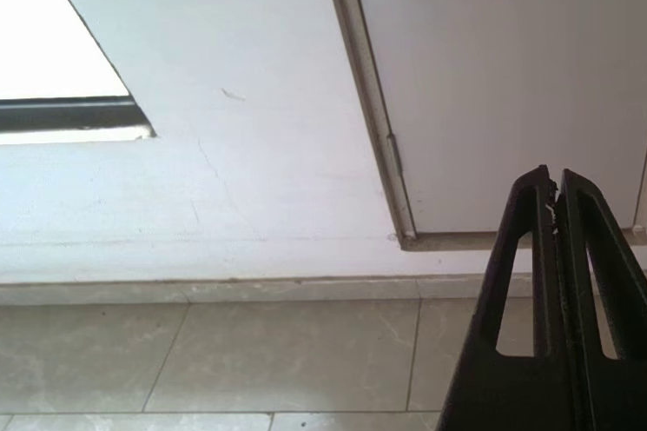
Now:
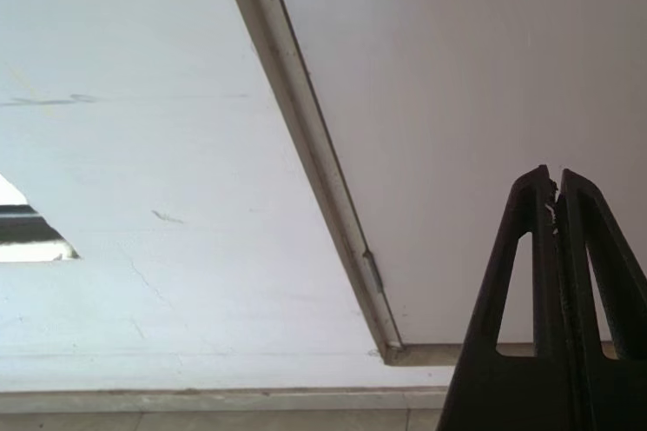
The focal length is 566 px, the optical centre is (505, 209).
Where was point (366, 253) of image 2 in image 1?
[389, 135]
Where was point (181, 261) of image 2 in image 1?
[238, 140]
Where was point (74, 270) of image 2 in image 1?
[150, 150]
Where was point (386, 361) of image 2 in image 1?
[403, 246]
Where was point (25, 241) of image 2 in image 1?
[111, 126]
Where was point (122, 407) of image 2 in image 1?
[172, 297]
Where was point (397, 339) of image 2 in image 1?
[412, 228]
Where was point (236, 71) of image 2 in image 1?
out of view
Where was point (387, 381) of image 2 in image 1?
[403, 268]
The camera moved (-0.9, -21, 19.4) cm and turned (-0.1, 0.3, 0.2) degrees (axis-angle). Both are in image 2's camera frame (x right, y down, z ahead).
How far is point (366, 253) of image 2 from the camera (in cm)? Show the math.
Same point in image 1: (389, 135)
Lens distortion: small
Corrected for the turn = (389, 135) rotated by (0.1, -0.3, -0.2) degrees = (386, 134)
Shift in y = 134 - 253 = -119 px
Pixels from centre = 134 - 209 = -75 px
Depth = (focal length * move down - pixels from centre * move ahead) / shift = (566 * (-21) - (-75) * 19.4) / (-119) = (-11886 - (-1455)) / (-119) = -10431 / (-119) = 87.7 cm
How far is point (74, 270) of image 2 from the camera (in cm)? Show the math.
Same point in image 1: (150, 150)
Lens distortion: too large to triangulate
Estimated depth ~ 87.8 cm
